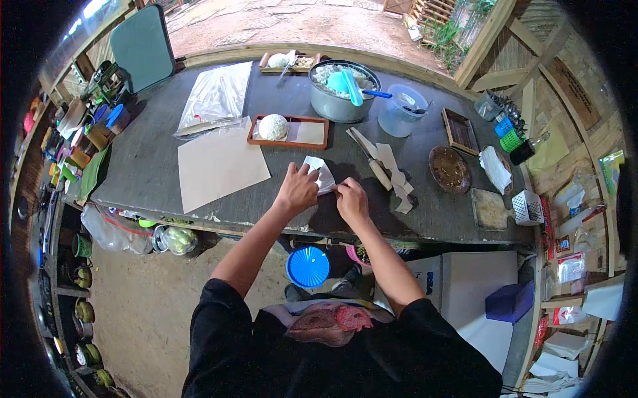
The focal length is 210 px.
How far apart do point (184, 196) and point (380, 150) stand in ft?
2.087

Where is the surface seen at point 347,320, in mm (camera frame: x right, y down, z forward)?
(48, 214, 346)

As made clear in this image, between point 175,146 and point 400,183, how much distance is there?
78.5 cm

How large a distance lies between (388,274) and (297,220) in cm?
26.3

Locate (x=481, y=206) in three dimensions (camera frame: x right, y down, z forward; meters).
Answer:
(0.602, -0.005, 0.600)

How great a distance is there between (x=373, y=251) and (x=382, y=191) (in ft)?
0.672

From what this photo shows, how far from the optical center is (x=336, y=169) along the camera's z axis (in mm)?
590

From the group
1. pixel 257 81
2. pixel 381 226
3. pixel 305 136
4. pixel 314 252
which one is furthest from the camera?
pixel 314 252

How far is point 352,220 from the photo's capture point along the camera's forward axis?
48.2 centimetres

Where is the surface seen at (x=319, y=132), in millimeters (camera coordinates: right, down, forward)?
(-8, -240, 618)

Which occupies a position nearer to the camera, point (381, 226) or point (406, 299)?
point (406, 299)

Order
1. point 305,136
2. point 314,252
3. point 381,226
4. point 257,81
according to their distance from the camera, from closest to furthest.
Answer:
point 381,226 → point 305,136 → point 257,81 → point 314,252

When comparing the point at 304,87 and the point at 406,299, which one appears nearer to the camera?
the point at 406,299

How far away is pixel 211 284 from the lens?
30.0 cm

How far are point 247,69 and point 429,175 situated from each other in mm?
867

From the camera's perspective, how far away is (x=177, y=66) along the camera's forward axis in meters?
0.700

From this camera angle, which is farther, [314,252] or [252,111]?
[314,252]

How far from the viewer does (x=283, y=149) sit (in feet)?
1.970

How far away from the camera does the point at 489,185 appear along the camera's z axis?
626 mm

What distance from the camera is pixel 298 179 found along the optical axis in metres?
0.460

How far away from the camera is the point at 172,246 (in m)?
1.115

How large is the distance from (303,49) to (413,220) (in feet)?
2.980

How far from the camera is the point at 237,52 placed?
0.731 meters
